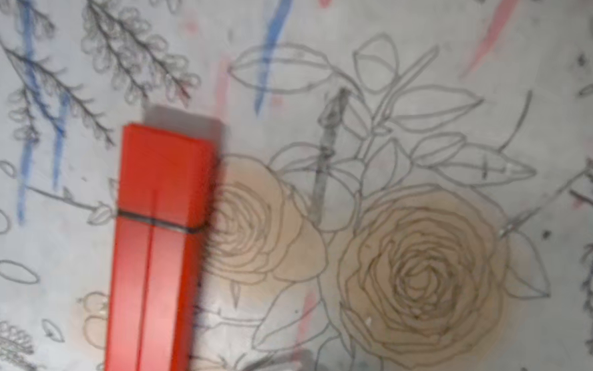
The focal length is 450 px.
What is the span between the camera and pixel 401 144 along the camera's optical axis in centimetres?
9.3

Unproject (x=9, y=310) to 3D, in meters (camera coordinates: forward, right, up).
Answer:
(0.110, -0.067, -0.028)

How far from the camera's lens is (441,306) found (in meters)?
0.094

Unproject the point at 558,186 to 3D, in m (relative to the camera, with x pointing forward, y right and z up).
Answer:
(0.088, 0.054, 0.000)

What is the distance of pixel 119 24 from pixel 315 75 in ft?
0.131

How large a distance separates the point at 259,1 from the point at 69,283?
0.071m

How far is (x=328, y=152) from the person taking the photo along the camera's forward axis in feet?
0.312

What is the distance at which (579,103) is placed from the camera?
0.087 meters

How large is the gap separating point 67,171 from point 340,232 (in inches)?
2.37

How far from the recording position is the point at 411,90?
9.2 centimetres

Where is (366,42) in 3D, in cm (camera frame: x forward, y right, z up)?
(9.2, 1.4, 2.5)

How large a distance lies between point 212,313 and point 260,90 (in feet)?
0.154

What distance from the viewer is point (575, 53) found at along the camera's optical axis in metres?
0.086

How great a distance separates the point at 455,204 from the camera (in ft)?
0.302

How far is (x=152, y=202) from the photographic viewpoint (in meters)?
0.093

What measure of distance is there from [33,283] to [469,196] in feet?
0.327

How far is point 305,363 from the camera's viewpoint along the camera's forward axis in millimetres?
100

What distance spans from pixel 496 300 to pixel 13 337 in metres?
0.114
